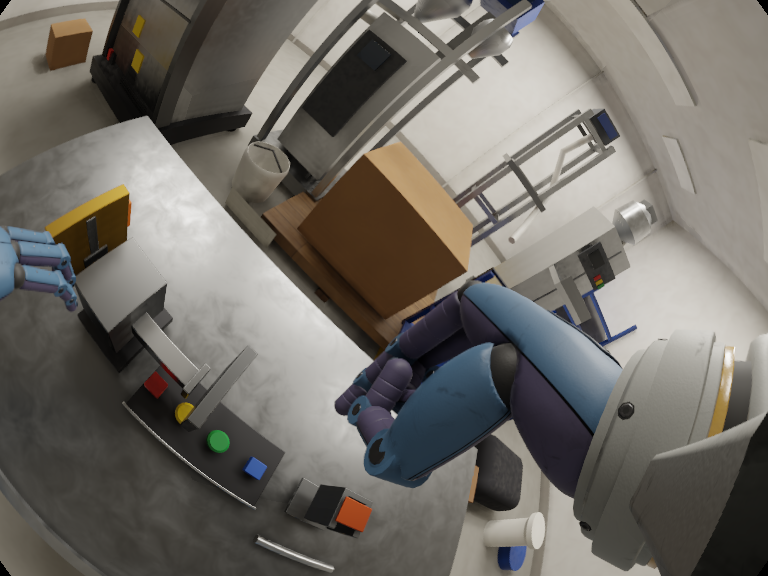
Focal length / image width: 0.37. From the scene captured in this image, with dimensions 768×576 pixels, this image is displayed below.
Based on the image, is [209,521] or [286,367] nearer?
[209,521]

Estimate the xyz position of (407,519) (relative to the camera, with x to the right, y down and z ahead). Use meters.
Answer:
(0.061, 0.603, 0.567)

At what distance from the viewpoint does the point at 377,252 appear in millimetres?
1752

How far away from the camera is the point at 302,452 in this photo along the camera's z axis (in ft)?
1.657

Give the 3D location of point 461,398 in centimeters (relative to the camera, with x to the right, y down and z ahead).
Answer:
(2.3, 3.3, 7.9)

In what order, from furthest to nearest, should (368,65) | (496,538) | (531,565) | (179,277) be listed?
(531,565)
(496,538)
(368,65)
(179,277)

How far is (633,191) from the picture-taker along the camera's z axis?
3.960 meters

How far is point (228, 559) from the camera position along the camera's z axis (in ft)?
0.915

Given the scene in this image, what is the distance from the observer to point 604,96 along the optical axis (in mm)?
3258

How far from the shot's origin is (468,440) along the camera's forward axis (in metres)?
0.079

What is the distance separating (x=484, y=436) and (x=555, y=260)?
2.957 m

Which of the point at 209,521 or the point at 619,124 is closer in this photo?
the point at 209,521

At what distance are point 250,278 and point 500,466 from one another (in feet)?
7.663

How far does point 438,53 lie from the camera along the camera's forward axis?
4.910ft

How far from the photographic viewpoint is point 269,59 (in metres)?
1.538

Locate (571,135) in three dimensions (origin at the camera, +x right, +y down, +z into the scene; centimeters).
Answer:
(350.9, -285.4, 396.5)

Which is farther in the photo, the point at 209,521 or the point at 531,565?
the point at 531,565

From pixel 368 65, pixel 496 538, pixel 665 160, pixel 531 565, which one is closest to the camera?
pixel 368 65

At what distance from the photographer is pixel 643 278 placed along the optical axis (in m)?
3.822

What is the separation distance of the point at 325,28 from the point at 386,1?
4489 mm

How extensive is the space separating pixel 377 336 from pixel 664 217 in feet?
21.911

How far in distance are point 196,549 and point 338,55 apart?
668.7 cm

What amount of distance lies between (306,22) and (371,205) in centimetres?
599.5
